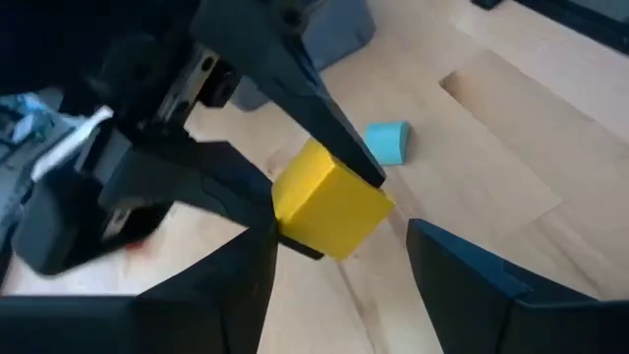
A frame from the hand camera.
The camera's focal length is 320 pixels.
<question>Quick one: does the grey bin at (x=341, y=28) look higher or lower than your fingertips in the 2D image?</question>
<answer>Higher</answer>
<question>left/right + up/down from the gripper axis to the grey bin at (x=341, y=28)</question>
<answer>Right: 1.3 centimetres, up: 8.9 centimetres</answer>
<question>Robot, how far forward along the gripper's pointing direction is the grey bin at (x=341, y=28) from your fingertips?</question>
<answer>24.5 centimetres</answer>
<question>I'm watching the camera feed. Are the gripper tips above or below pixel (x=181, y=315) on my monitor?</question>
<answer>Above</answer>
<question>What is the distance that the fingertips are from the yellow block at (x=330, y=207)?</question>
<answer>1.4 centimetres</answer>
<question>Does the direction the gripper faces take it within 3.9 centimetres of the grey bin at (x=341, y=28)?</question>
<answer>No</answer>
